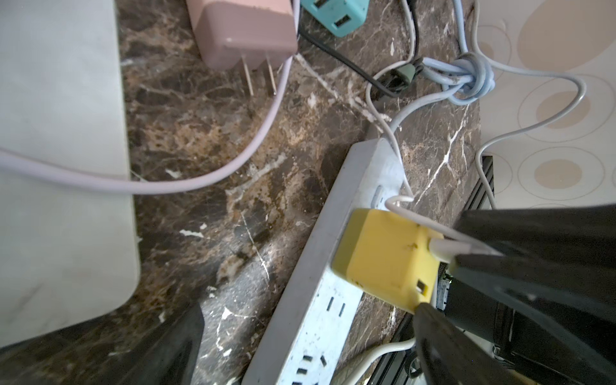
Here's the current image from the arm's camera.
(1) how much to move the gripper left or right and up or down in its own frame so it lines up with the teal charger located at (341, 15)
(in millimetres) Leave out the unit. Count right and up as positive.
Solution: [22, 119]
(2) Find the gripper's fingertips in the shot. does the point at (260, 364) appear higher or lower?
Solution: lower
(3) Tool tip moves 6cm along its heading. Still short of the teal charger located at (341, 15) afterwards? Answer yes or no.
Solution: yes
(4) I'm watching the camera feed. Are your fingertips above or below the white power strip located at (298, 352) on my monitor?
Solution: above
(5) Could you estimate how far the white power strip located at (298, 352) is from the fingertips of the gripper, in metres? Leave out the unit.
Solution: 0.035
